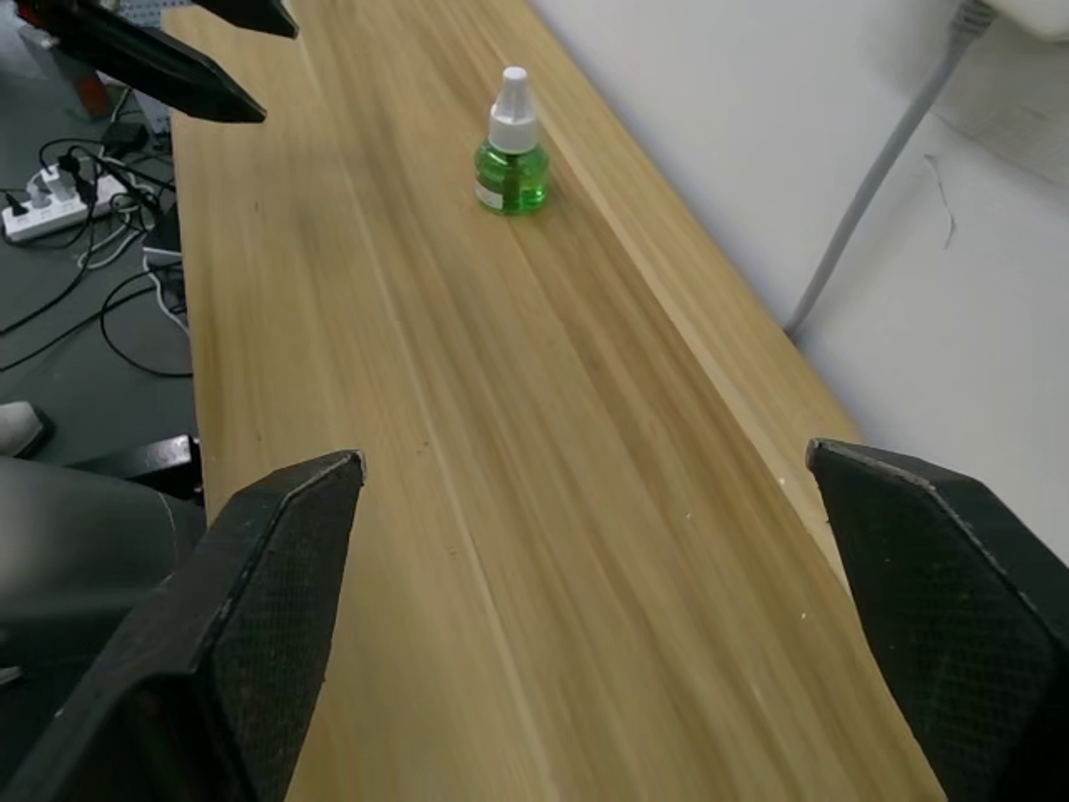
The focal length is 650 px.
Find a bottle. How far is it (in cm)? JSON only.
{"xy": [510, 159], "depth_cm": 36.5}
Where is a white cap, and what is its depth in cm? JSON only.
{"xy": [513, 121], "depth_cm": 34.9}
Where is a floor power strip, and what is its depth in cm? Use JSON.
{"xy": [57, 216], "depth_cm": 119.9}
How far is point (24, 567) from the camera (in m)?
0.29
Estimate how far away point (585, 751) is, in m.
0.22
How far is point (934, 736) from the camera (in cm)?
7.4
